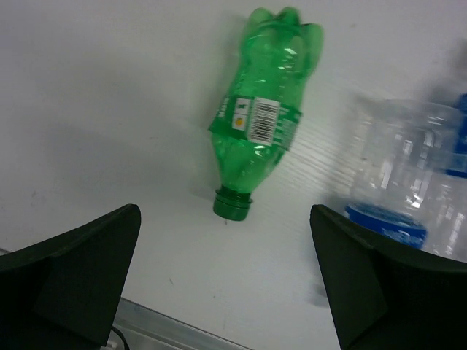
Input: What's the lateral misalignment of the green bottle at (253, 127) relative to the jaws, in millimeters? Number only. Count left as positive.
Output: -18
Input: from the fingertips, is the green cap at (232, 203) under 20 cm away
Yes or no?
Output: Yes
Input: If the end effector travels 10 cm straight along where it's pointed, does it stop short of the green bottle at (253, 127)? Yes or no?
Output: No
